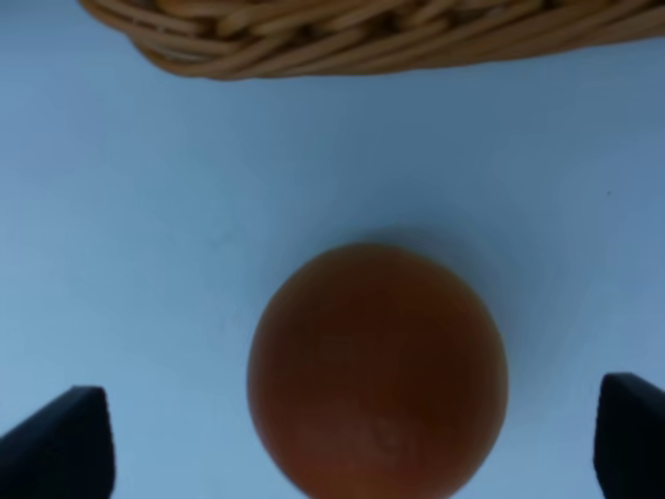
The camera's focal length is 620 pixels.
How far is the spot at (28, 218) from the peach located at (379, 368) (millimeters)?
120 mm

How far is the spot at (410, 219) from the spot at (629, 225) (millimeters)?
60 mm

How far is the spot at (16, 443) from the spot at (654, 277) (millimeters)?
161 mm

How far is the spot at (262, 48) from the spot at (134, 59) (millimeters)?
89 mm

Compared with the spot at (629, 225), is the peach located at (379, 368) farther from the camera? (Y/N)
N

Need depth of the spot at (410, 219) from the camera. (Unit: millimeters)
180 mm

